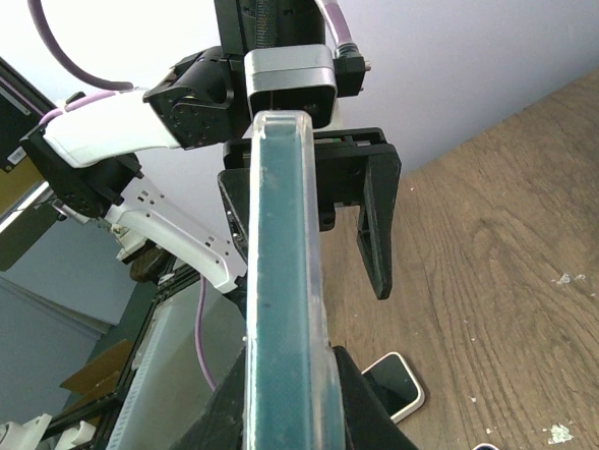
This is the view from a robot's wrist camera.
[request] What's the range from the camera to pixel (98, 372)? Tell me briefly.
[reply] 158.0cm or so.
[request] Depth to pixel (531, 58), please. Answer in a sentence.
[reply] The camera is 68.4cm from pixel (531, 58).
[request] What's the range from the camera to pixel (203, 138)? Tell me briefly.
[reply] Looks like 33.0cm.
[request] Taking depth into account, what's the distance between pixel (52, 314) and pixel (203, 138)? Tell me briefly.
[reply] Somewhere around 358.2cm.
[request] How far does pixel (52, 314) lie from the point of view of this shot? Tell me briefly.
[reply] 322.1cm from the camera.
